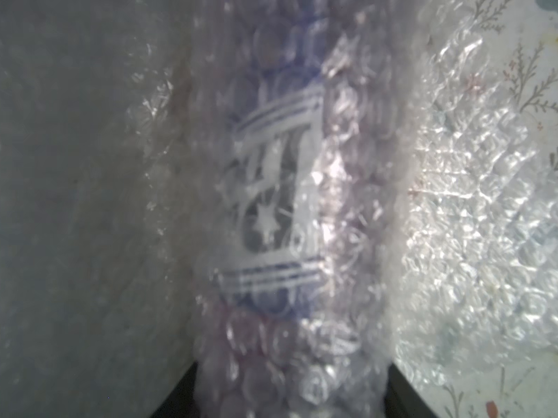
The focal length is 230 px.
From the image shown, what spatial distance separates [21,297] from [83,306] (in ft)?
0.09

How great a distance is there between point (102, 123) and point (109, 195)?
31 millimetres

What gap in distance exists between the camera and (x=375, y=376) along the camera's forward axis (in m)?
0.06

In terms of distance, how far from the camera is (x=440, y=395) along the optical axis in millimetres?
105

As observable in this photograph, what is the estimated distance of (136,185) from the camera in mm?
110

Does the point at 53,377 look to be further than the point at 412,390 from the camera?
Yes

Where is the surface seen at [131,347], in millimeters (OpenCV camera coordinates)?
(-65, 58, 108)

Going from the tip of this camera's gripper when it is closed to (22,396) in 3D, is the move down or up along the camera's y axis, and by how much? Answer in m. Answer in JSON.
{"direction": "down", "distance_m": 0.026}

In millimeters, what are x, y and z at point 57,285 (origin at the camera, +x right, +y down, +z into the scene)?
(-98, 32, 109)

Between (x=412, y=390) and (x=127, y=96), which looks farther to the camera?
(x=127, y=96)

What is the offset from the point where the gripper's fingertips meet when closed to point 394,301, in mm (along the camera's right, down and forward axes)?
(49, -10, 11)

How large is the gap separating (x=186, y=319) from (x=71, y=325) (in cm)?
5.0

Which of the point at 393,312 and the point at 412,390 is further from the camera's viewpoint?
the point at 393,312

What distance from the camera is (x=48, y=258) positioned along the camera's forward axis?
4.31 inches

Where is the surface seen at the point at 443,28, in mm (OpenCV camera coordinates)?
(80, -83, 110)

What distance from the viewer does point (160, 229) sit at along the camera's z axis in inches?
4.30

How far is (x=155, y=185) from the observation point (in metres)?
0.11

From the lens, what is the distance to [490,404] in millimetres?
105

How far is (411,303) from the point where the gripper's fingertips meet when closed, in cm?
5.9

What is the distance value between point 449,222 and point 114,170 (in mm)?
157

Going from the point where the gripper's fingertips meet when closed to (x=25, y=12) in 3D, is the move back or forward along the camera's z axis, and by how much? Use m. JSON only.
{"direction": "forward", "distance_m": 0.017}

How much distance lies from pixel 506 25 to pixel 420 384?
16.8cm

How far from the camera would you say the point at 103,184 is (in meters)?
0.11

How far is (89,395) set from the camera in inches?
4.23

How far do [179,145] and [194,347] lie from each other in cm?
8.6
